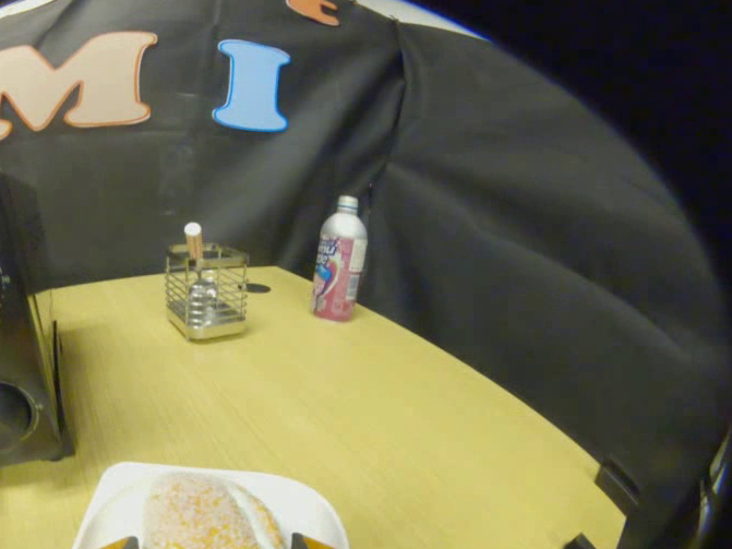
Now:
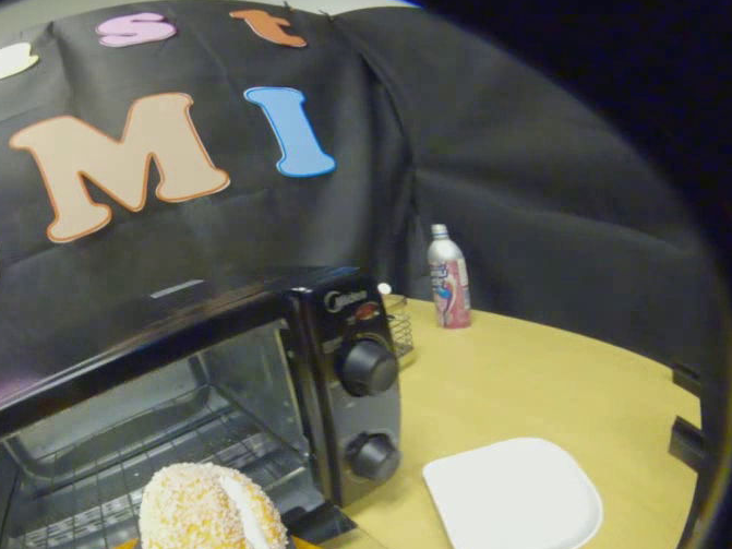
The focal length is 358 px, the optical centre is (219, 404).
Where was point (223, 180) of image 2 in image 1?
[141, 114]
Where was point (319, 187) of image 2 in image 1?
[254, 144]
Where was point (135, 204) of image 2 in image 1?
[38, 124]
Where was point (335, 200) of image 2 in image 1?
[267, 160]
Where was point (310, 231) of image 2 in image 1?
[222, 182]
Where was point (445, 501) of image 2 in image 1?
[92, 512]
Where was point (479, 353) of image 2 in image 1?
[338, 356]
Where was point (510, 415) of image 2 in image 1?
[306, 431]
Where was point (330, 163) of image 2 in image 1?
[279, 124]
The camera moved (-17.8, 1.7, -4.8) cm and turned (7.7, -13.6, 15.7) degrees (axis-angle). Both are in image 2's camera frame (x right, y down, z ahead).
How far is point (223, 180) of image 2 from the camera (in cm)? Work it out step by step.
Match in image 1: (141, 114)
Lens distortion: too large to triangulate
Depth ~ 56.0 cm
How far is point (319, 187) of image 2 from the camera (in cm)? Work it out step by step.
Match in image 1: (254, 144)
Lens distortion: too large to triangulate
Depth ~ 62.3 cm
